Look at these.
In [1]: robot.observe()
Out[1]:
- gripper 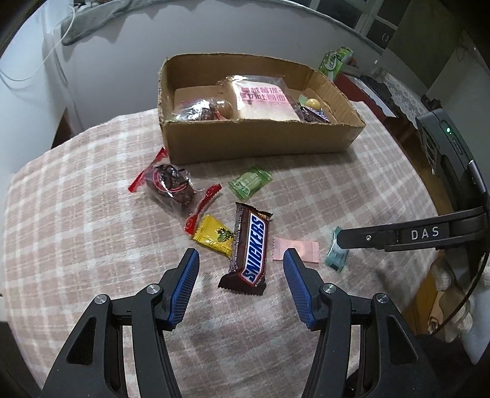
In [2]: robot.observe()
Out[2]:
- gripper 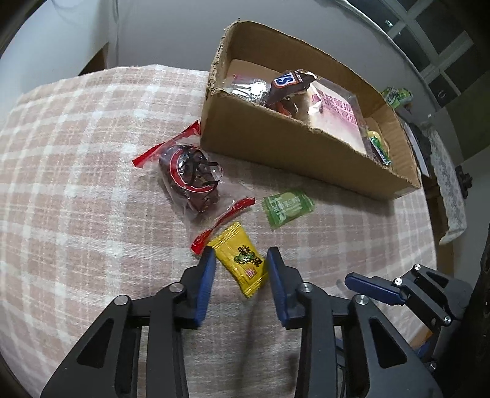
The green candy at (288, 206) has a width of 2.4 centimeters.
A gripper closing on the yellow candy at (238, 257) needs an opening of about 2.5 centimeters.
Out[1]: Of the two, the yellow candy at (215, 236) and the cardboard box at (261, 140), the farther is the cardboard box.
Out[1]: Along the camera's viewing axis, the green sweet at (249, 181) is 19.7 centimeters out.
